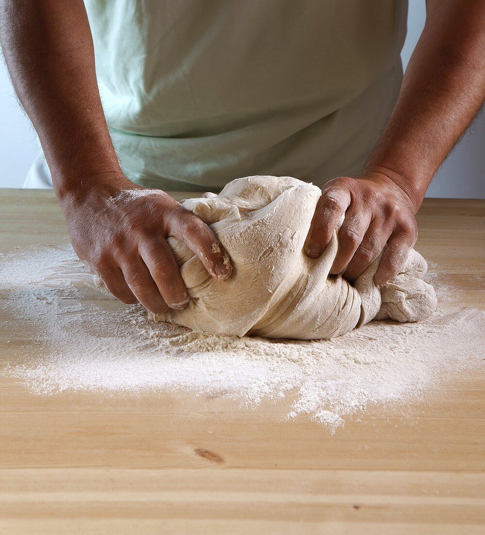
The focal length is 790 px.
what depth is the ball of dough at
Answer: approximately 69.9 centimeters
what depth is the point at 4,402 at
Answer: approximately 64.0 centimeters
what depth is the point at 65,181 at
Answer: approximately 79.2 centimeters
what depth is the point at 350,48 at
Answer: approximately 101.1 centimeters
